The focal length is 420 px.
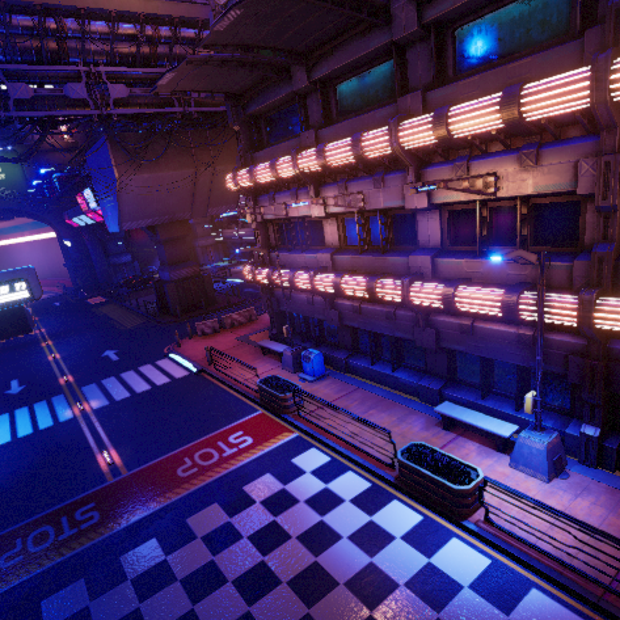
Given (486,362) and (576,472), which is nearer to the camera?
(576,472)

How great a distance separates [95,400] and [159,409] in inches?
177

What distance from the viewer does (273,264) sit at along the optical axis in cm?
2150

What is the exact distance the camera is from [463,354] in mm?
14506

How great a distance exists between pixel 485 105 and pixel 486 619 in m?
11.0

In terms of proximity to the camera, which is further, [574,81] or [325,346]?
[325,346]

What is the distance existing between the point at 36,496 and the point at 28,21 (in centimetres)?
2253

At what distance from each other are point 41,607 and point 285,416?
8.98m

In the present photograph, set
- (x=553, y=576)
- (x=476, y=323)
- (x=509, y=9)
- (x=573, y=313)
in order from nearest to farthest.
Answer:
(x=553, y=576) < (x=573, y=313) < (x=509, y=9) < (x=476, y=323)

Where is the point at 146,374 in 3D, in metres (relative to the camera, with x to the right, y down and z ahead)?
(-9.19, 3.66, 23.11)

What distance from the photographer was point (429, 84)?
498 inches

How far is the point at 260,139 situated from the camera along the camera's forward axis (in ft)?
66.0

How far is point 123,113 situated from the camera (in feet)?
83.1

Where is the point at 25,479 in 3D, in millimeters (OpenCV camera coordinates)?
(-10270, 6134, 14571)

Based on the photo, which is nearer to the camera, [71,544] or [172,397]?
[71,544]

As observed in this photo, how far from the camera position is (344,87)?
1563 cm

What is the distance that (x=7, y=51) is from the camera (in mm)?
22004

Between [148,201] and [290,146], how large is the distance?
17.7m

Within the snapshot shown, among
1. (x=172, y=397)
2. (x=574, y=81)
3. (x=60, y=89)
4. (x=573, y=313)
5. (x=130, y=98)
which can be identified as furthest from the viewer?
(x=130, y=98)

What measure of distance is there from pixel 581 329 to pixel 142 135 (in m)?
29.0

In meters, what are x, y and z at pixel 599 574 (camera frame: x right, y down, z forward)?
(5.70, 5.23, 8.08)

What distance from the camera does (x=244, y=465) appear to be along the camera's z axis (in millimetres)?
13502

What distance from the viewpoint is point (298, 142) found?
56.9 feet
